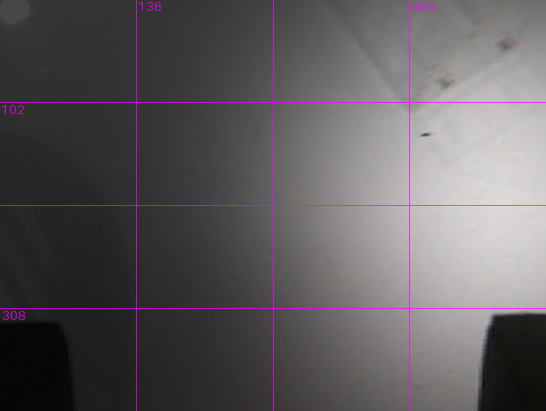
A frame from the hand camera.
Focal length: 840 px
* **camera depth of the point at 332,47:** 367 millimeters.
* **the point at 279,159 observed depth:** 350 millimeters.
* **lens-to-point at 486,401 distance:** 112 millimeters.
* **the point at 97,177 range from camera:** 344 millimeters.
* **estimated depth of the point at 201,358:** 325 millimeters.
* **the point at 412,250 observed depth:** 342 millimeters.
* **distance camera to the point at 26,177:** 343 millimeters.
